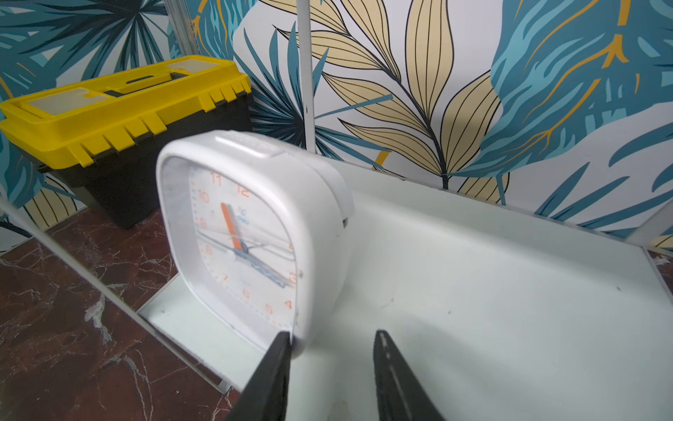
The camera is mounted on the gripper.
camera-nearest of the point at (50, 176) and the point at (189, 215) ... The point at (189, 215)
the point at (482, 379) z distance from camera ... 11.6 centimetres
estimated 3D distance, the point at (482, 379) to the point at (189, 215) ... 16.7 centimetres
the point at (191, 286) distance from viewpoint ... 13.7 centimetres
